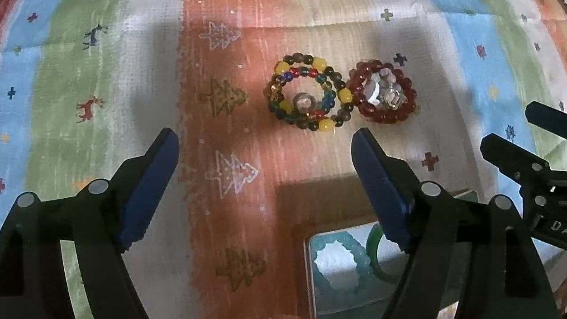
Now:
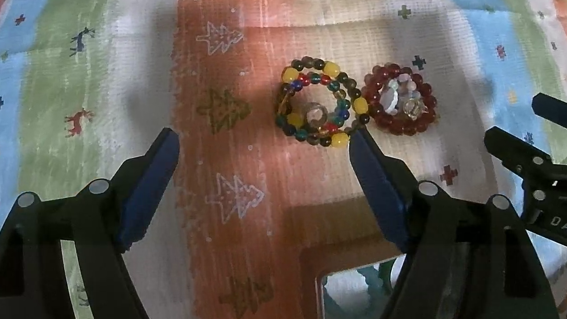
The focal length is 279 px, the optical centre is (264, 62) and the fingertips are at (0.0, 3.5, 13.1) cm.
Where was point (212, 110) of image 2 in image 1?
[212, 97]
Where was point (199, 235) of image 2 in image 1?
[199, 208]
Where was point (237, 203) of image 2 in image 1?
[234, 179]
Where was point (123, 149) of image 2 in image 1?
[131, 132]
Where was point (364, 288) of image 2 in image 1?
[353, 267]
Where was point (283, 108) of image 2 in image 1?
[275, 96]
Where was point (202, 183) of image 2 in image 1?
[203, 160]
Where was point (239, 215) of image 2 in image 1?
[236, 190]
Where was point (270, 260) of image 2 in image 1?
[264, 235]
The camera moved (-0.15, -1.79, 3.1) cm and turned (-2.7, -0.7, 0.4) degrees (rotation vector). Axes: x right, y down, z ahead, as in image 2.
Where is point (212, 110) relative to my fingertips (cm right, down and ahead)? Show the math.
Same point in image 1: (212, 97)
Lens distortion: small
Without the rotation = (212, 97) rotated by (2.7, 0.7, -0.4) degrees = (216, 84)
Parallax in y = 84 - 110 = -26 px
Pixels from centre = 84 - 62 = 22 px
Depth = (focal length × move down - pixels from centre × move ahead) / parallax = (279 × (-1.79) - 22 × 3.1) / (-26) = (-499.41 - 68.2) / (-26) = -567.61 / (-26) = 21.8 cm
Right of the camera ≈ -4.2 cm
Down from the camera ≈ 3.9 cm
Offset = (right, down, depth) - fingertips = (-4.2, 3.9, 21.8) - (0.0, 3.5, 13.1) = (-4.2, 0.4, 8.7) cm
Between the fingers? no
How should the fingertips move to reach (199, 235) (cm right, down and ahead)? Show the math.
Same point in image 1: (199, 208)
Lens distortion: too large to triangulate
Depth ≈ 17.0 cm
Right of the camera ≈ -4.7 cm
Down from the camera ≈ 12.6 cm
Offset = (right, down, depth) - fingertips = (-4.7, 12.6, 17.0) - (0.0, 3.5, 13.1) = (-4.7, 9.1, 3.9) cm
Between the fingers? no
